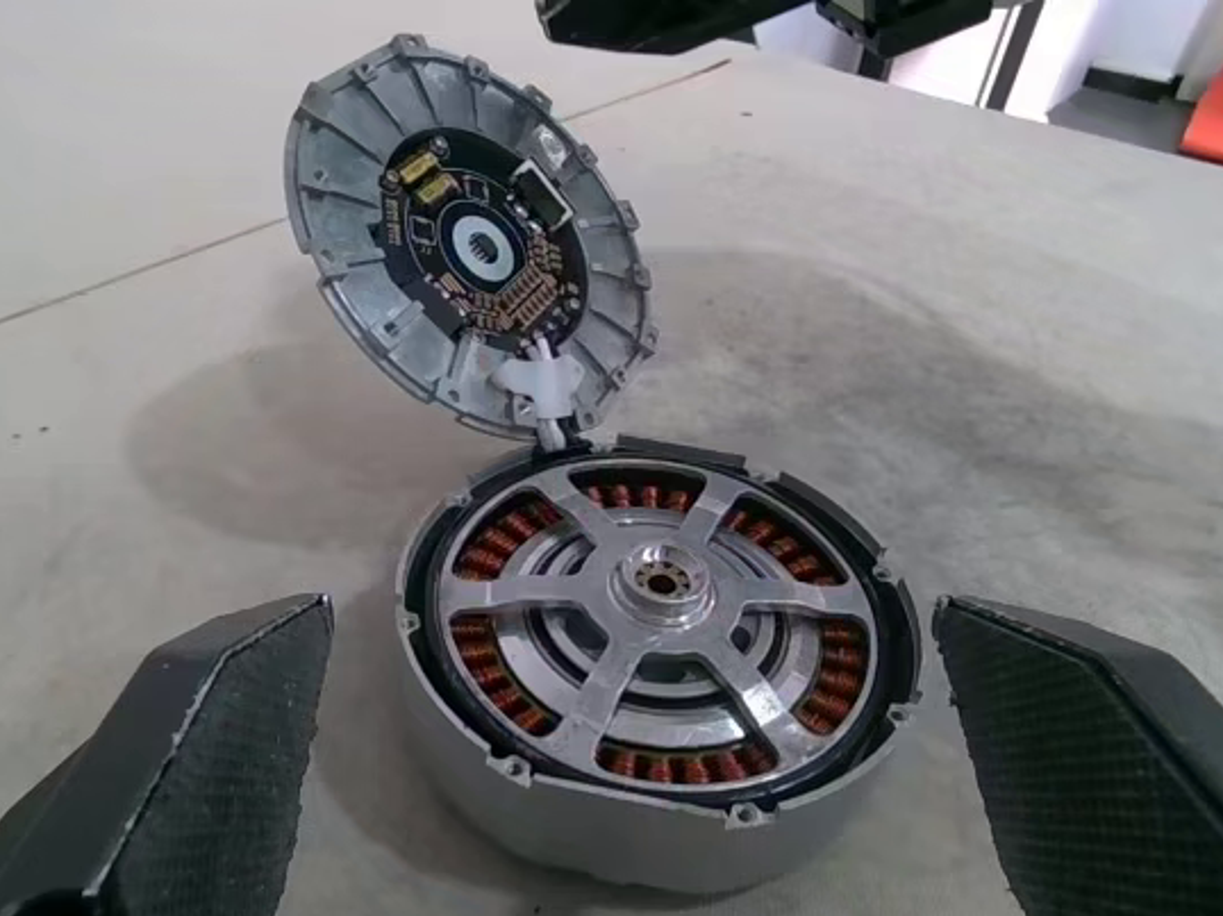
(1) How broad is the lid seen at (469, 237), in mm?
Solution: Somewhere near 89 millimetres.
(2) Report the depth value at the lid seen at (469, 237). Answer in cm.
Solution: Depth: 19.5 centimetres.
